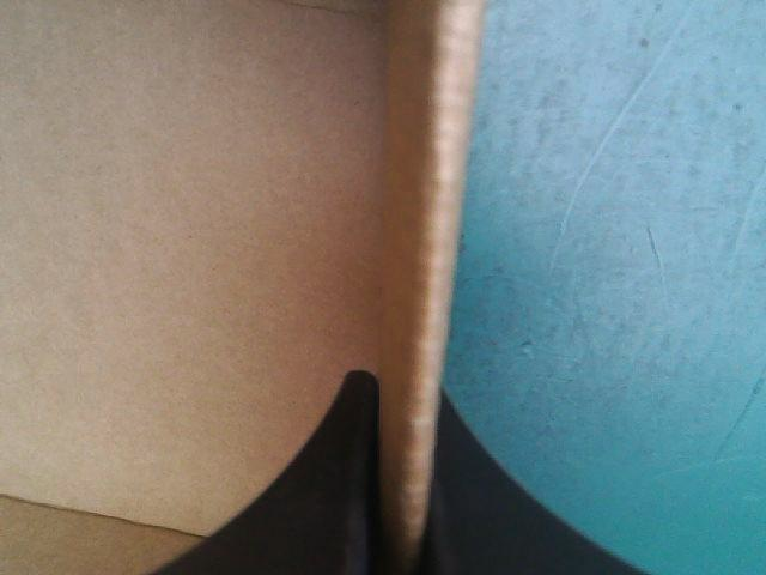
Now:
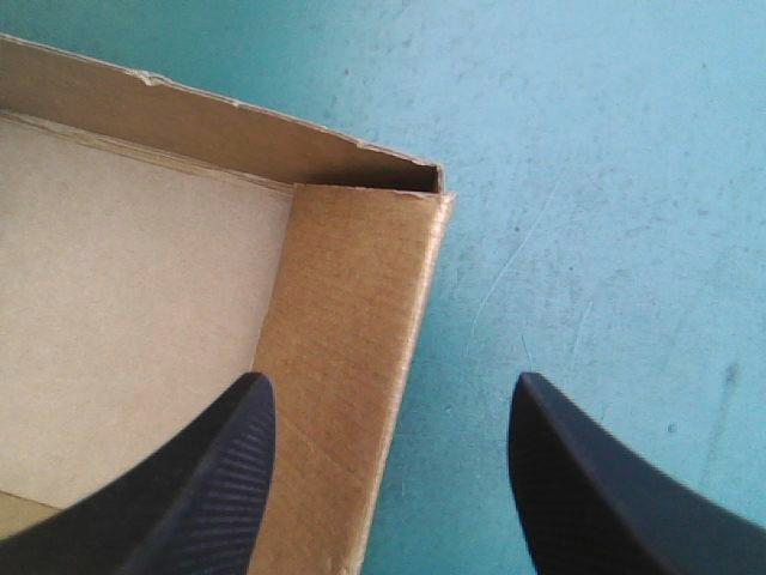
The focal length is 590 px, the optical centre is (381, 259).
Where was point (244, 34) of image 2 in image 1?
out of view
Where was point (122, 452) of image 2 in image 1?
[58, 424]
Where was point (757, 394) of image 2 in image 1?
out of view
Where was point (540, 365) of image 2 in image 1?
[677, 273]
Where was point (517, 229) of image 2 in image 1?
[644, 43]
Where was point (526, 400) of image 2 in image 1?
on the gripper
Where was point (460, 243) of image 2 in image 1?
[541, 78]
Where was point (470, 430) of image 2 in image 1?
[562, 375]
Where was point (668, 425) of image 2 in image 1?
out of view
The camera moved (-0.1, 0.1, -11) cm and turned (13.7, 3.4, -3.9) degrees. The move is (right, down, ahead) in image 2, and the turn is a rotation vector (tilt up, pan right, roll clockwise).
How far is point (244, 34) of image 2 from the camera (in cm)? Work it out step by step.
In image 1: out of view, so can't triangulate
Depth ≈ 29.6 cm
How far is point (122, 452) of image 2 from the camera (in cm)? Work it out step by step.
In image 1: (58, 424)
Lens distortion: small
Corrected for the turn = (58, 424) rotated by (-13.7, -3.4, 3.9) degrees = (-43, 572)
Disparity in x = -43 − 122 = -165 px
Pixels from centre = -43 − 381 = -424 px
Depth = (focal length × move right − pixels from centre × move ahead) / disparity = (590 × (-0.1) − (-424) × (-11)) / (-165) = (-59 − 4664) / (-165) = -4723 / (-165) = 28.6 cm
